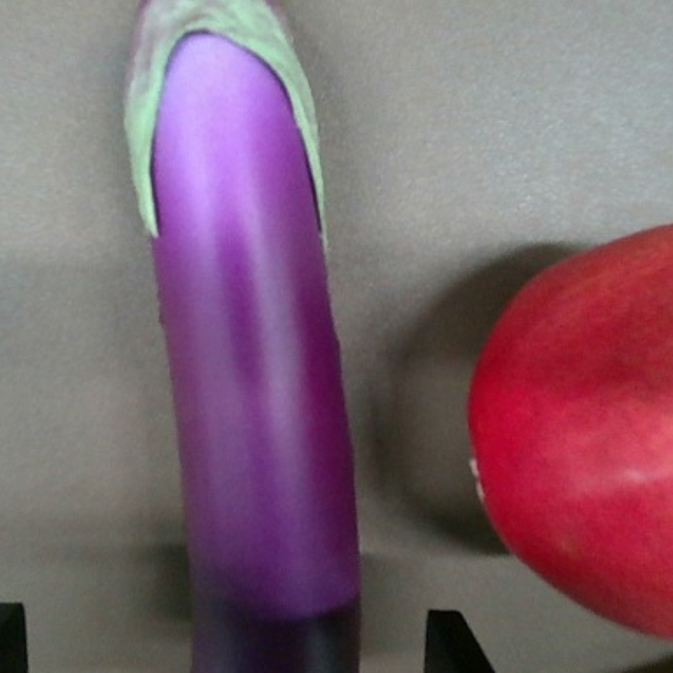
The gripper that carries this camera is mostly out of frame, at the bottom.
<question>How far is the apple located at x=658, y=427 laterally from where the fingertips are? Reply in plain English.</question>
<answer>About 6.9 centimetres right, I think.</answer>
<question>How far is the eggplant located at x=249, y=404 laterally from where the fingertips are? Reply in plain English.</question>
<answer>About 0.7 centimetres right, I think.</answer>
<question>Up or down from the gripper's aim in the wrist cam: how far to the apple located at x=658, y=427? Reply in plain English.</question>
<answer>Jog 6.2 centimetres up.</answer>
